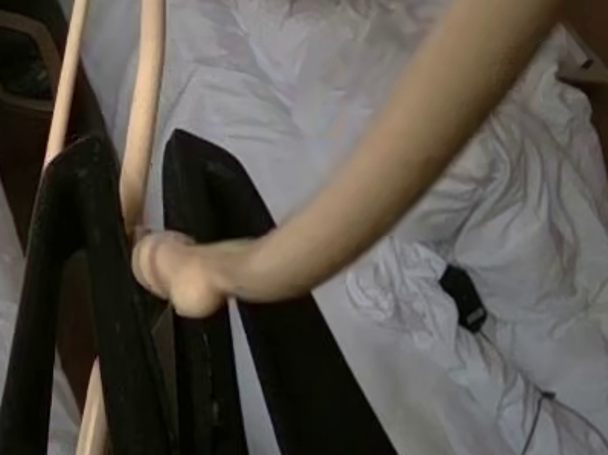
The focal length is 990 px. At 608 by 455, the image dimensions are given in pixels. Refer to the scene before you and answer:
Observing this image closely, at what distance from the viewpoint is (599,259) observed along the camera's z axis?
1687 millimetres

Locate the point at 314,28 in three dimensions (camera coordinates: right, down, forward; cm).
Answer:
(0.9, -30.9, 158.0)

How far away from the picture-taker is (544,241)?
1613mm

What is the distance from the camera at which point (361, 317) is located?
1.425 m

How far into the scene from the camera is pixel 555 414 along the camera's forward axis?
61.32 inches

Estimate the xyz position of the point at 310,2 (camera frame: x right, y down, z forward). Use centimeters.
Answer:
(0.2, -35.9, 162.2)

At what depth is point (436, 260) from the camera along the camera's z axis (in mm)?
1527

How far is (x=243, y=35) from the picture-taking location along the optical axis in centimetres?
160.9

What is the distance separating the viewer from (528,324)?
5.322 feet

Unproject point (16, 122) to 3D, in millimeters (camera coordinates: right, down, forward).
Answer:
(-494, -180, 1643)

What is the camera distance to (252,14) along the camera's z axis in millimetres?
1623

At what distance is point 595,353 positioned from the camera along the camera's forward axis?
1.615 meters
